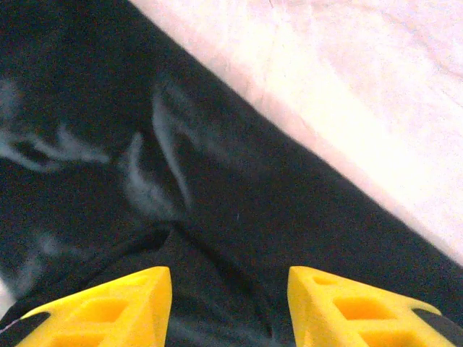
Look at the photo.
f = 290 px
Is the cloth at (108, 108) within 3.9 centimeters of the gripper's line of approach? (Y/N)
N
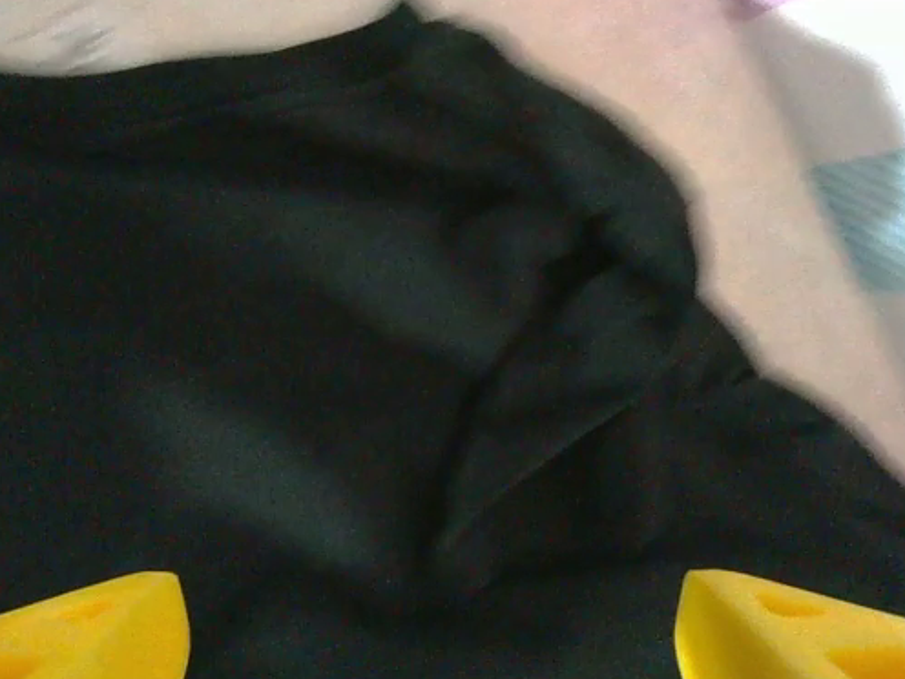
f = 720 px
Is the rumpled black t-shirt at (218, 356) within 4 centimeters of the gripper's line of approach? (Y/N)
N
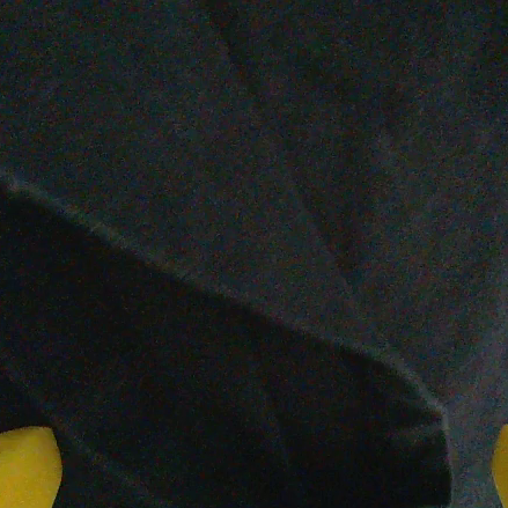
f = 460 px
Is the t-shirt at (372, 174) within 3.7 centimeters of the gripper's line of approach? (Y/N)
N
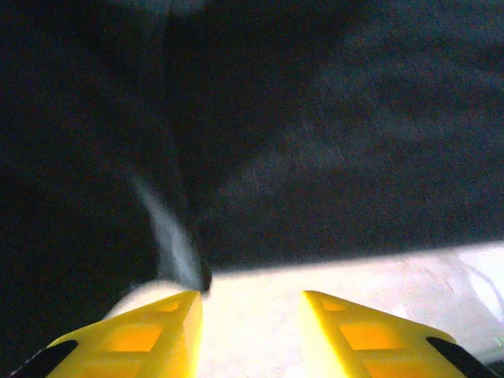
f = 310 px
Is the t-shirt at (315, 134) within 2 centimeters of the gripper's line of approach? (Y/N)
N
